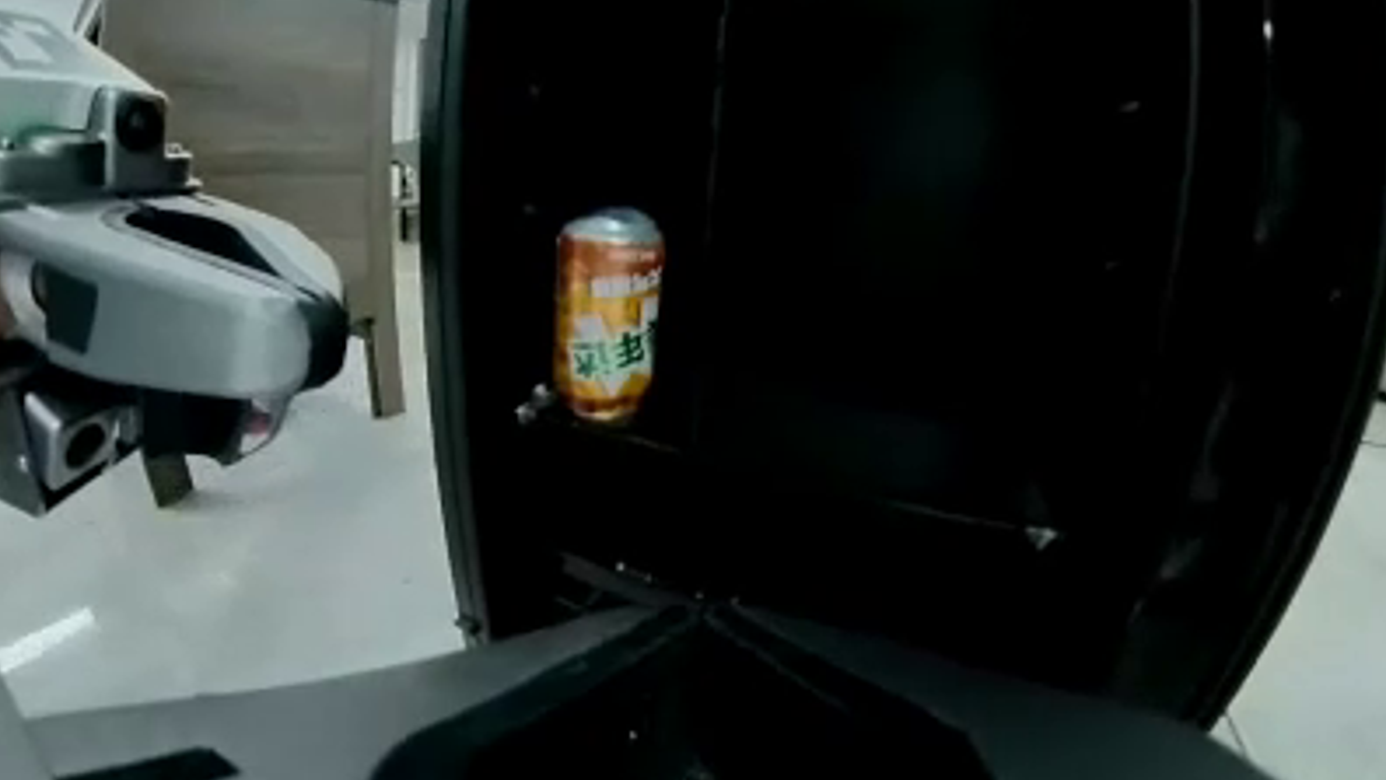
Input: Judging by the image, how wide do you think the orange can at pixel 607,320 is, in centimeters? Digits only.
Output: 5.9
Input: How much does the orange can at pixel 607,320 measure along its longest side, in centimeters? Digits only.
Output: 12.4
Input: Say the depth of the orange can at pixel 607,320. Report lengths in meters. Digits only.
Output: 0.285
